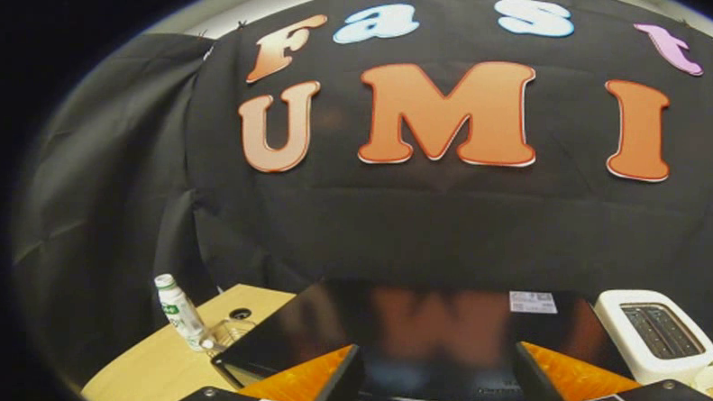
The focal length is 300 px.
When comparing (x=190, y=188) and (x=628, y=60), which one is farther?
(x=190, y=188)

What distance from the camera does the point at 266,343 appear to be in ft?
0.754

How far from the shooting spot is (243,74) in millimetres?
770

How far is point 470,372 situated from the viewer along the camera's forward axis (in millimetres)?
166

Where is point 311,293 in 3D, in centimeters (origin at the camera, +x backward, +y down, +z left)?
(-33.5, 12.3, 5.8)

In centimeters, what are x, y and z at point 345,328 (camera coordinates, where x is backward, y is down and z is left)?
(-25.0, 13.3, 1.6)

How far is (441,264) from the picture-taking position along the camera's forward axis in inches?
24.22

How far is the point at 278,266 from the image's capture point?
0.848m

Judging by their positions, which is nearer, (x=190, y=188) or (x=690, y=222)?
(x=690, y=222)

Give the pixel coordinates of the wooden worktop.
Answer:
[150,369]

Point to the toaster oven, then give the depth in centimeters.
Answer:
(430, 336), 22.2 centimeters

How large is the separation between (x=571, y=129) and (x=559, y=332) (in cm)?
45.9

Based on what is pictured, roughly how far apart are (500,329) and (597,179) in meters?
0.447

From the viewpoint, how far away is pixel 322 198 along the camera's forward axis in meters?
0.719

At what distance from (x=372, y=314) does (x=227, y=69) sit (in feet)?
3.079

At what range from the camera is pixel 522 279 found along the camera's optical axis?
534 mm

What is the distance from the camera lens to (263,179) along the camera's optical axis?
800 mm

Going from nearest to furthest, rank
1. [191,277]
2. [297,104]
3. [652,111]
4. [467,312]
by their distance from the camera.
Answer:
[467,312] < [652,111] < [297,104] < [191,277]

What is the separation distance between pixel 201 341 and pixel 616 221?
873 mm
